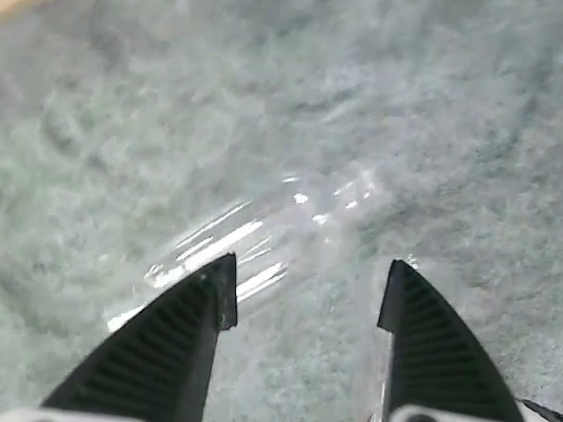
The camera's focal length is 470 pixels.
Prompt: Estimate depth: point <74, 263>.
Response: 20.0cm

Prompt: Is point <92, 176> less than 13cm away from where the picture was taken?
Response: no

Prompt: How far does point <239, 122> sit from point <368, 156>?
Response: 5.2cm

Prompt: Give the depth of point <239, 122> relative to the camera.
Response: 17.3cm

